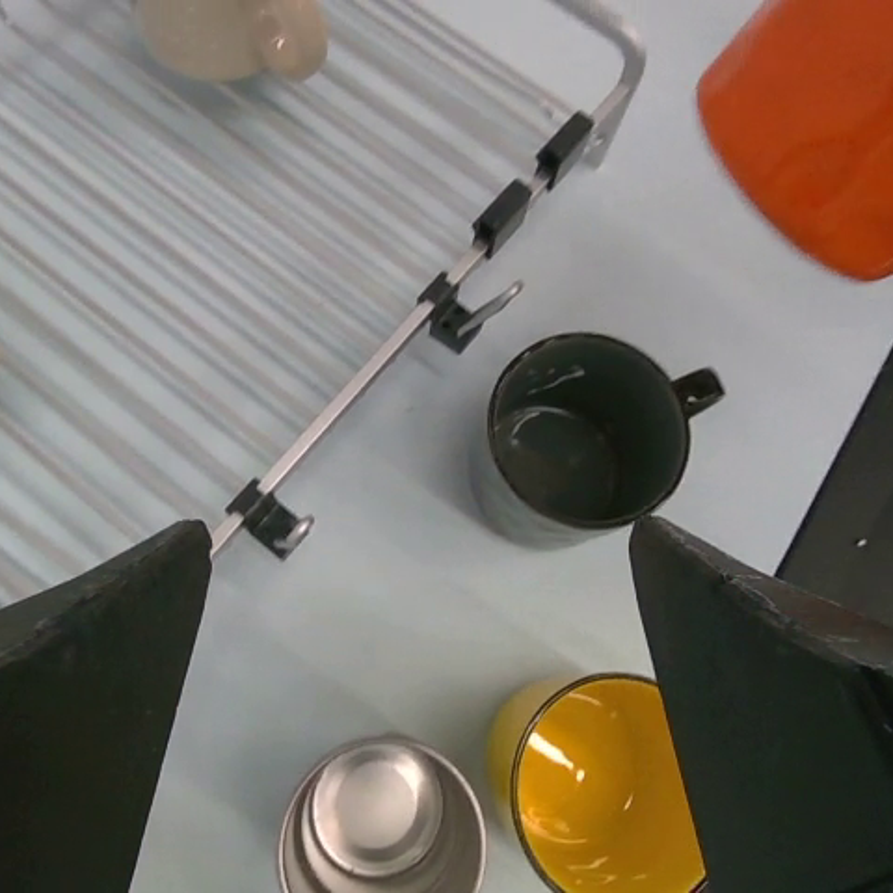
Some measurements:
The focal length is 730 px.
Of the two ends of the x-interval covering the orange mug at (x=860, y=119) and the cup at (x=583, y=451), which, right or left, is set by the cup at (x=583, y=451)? left
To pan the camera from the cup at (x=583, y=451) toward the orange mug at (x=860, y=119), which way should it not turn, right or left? left
